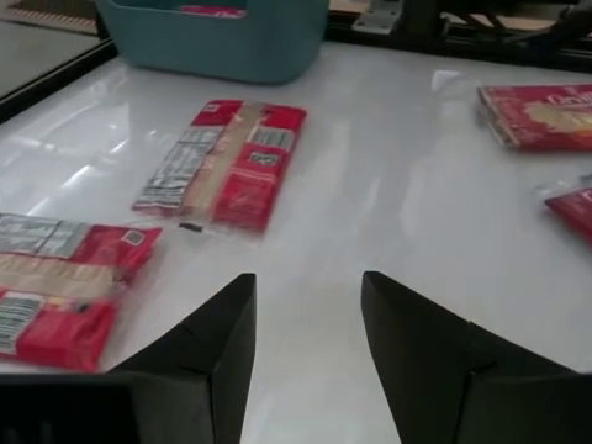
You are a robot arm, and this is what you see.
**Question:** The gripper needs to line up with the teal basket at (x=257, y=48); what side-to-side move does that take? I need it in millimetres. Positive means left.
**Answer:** 26

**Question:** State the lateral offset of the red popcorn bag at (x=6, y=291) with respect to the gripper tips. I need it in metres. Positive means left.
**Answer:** 0.167

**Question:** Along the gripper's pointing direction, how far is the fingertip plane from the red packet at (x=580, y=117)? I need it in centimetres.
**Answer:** 26.5

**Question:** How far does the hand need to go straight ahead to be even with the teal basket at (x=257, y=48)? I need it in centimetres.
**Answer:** 34.6

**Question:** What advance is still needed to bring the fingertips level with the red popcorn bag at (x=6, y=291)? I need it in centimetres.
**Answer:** 11.0

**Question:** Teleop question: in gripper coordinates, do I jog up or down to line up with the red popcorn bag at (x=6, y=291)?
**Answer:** down

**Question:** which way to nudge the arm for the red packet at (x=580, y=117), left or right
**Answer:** right

